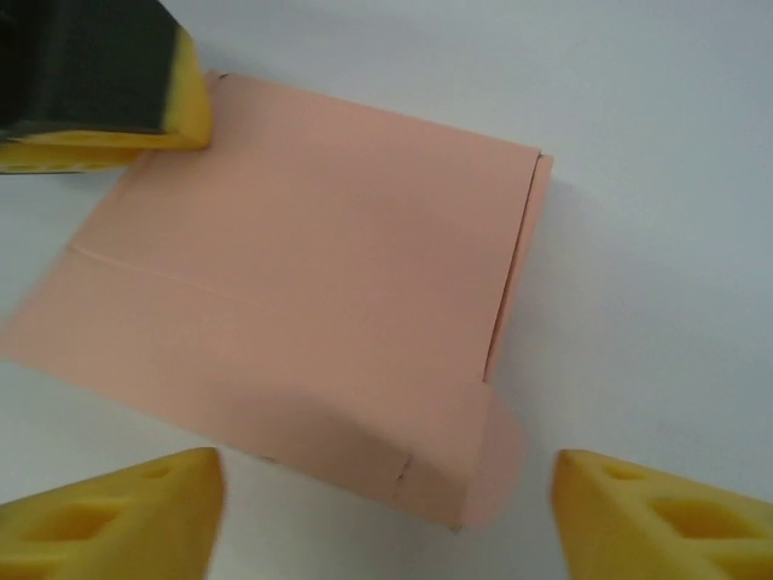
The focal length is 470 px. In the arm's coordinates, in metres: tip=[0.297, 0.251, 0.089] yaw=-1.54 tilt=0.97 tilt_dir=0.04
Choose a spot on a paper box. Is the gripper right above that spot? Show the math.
Paper box: pixel (314, 278)
Spot straight below the gripper: (396, 488)
Gap right in the image: about -0.025 m
Gap up in the image: about 0.063 m
Image right, in the arm's axes = (cos(yaw), sin(yaw)) = (cos(-1.54), sin(-1.54)) = (0.031, -1.000)
Image up, in the arm's axes = (-sin(yaw), cos(yaw)) = (1.000, 0.031)
Move = gap right * image right + gap up * image up = -0.025 * (0.031, -1.000) + 0.063 * (1.000, 0.031) = (0.062, 0.027) m
Target = tip + move = (0.297, 0.251) + (0.062, 0.027) = (0.359, 0.278) m
Length of the move = sqrt(0.062^2 + 0.027^2) = 0.068 m
Lined up (within 0.02 m)? 0.068 >= 0.02, so no
